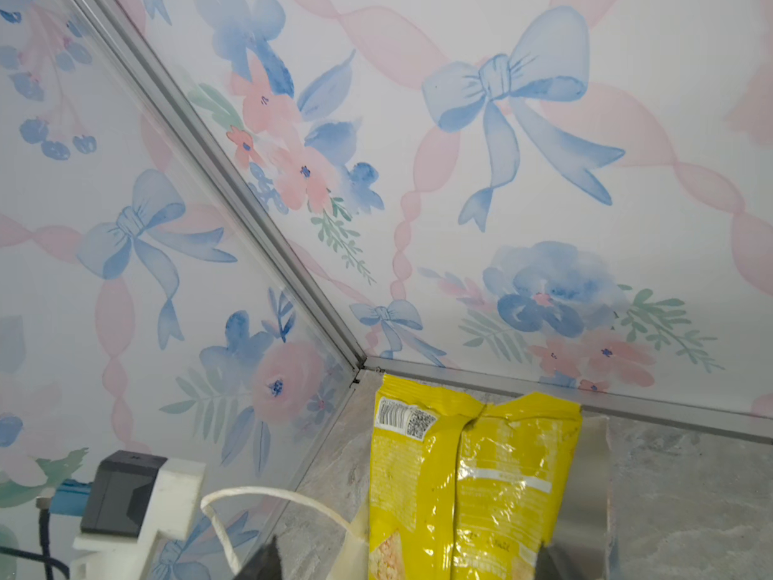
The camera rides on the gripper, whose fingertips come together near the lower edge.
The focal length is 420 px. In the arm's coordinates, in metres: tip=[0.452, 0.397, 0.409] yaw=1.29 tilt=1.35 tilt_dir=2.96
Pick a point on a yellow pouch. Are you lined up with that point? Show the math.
Yellow pouch: at (422, 415)
Where the gripper would land if it went straight down: below the image
Error right in the image ≈ -0.024 m
Error up in the image ≈ 0.105 m
Image right, in the arm's axes = (cos(yaw), sin(yaw)) = (cos(1.29), sin(1.29)) = (0.277, 0.961)
Image up, in the arm's axes = (-sin(yaw), cos(yaw)) = (-0.961, 0.277)
Move = error right · image right + error up · image up = -0.024 · (0.277, 0.961) + 0.105 · (-0.961, 0.277) = (-0.108, 0.006) m
New position = tip + move = (0.452, 0.397) + (-0.108, 0.006) = (0.344, 0.403) m
Length of the move = √((-0.108)² + 0.006²) = 0.108 m
Lined up (within 0.02 m)? 0.108 ≥ 0.02, so no
